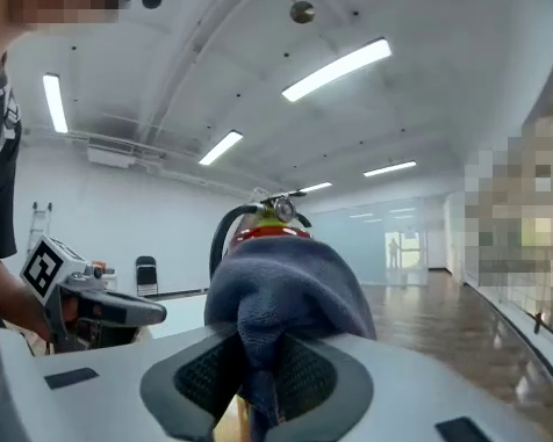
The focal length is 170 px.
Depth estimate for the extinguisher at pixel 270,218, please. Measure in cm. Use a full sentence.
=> The extinguisher at pixel 270,218 lies at roughly 22.3 cm from the camera.
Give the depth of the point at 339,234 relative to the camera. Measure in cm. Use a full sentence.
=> The camera is separated from the point at 339,234 by 543.3 cm.
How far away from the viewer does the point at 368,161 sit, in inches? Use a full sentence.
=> Measured from the camera, the point at 368,161 is 189.8 in away.
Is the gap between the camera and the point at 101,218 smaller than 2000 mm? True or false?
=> False
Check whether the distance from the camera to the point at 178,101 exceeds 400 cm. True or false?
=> False
